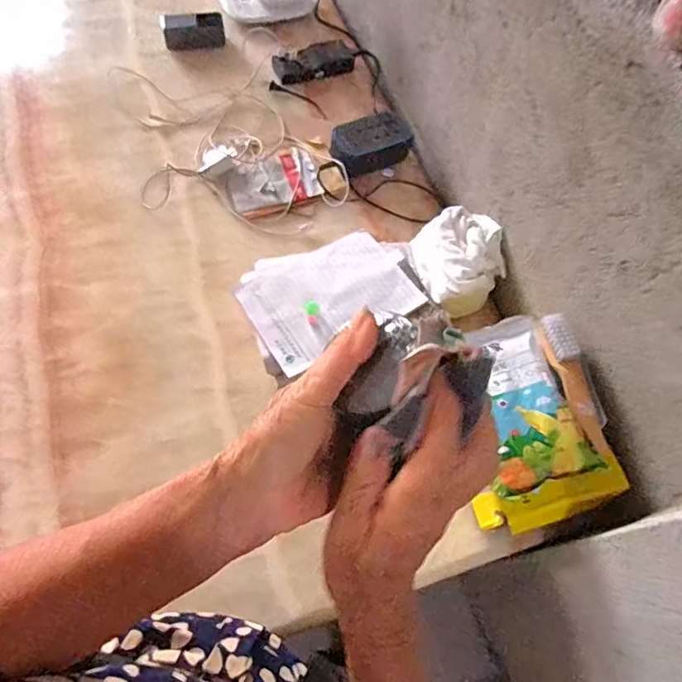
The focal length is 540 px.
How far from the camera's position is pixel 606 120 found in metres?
0.621

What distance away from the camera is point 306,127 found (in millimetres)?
1087

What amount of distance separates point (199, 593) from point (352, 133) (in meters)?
0.812

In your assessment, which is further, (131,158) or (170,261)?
(131,158)

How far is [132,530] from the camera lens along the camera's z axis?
0.264 metres

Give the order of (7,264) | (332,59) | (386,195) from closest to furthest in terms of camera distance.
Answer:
(7,264), (386,195), (332,59)

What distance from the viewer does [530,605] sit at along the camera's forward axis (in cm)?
99.8

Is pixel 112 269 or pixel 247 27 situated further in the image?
pixel 247 27

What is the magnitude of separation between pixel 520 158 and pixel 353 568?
27.71 inches

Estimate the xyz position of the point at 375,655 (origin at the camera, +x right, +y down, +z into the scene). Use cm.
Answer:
(1.8, 16.5, 28.1)

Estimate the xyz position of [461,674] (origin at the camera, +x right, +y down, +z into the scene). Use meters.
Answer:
(0.234, 0.646, 1.039)

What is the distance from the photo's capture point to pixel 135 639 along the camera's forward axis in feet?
1.281

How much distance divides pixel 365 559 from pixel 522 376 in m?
0.502

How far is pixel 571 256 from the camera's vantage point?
2.420 ft

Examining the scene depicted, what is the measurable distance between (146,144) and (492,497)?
89.8cm

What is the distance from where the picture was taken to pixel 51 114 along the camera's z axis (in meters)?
1.085

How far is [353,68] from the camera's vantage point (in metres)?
1.174

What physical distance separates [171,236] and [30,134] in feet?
1.280

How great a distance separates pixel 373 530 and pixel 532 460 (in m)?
0.440

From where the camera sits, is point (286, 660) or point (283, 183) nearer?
point (286, 660)

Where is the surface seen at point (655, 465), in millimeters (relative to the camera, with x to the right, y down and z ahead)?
(397, 157, 676)

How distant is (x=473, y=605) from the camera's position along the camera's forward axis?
1.069 metres

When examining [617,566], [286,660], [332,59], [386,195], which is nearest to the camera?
[286,660]
